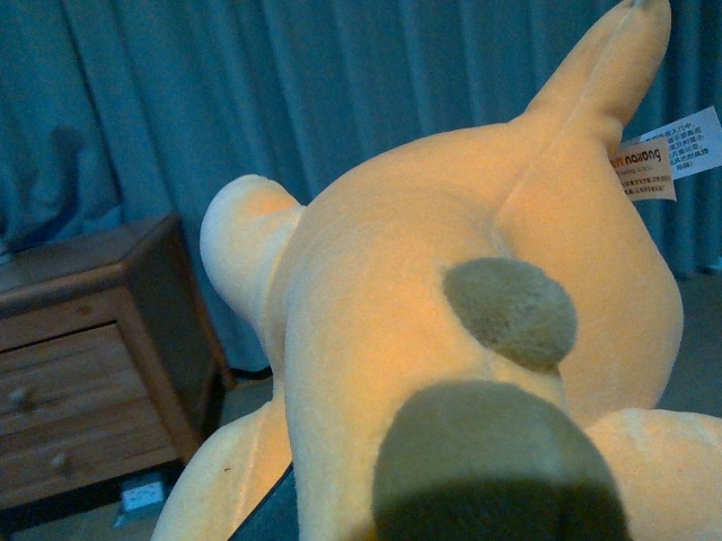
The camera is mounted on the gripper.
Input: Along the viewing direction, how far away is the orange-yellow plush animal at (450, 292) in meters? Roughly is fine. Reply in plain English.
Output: It's roughly 0.07 metres from the lens.
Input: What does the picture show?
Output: A large yellow-orange plush toy with a tag fills the foreground, with a wooden chest of drawers and blue-green curtains behind it.
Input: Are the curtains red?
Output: No, the curtains are blue-green.
